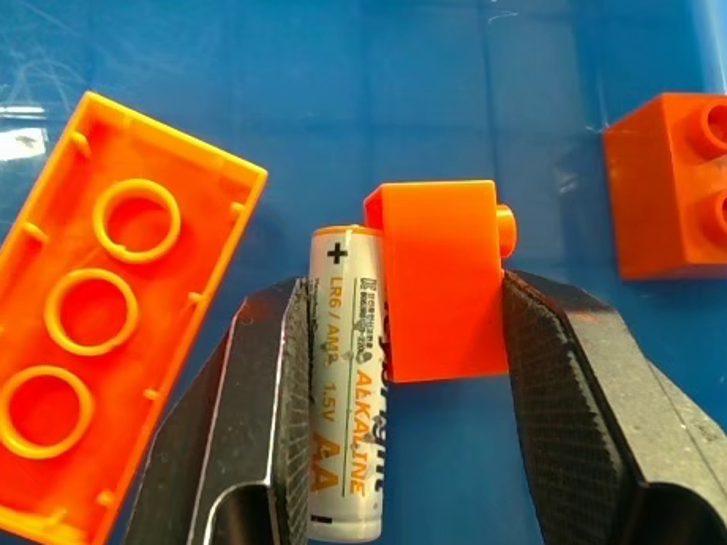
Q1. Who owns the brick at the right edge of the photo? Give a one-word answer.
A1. Unknown

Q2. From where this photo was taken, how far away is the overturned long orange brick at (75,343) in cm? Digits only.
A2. 9.3

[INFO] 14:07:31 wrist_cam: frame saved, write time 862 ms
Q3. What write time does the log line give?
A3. 862 ms

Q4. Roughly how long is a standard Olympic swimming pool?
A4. 50 metres

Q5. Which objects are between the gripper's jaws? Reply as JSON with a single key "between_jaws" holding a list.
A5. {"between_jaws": ["battery", "orange brick"]}

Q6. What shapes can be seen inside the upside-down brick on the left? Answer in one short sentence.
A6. It has a row of three round rings inside it.

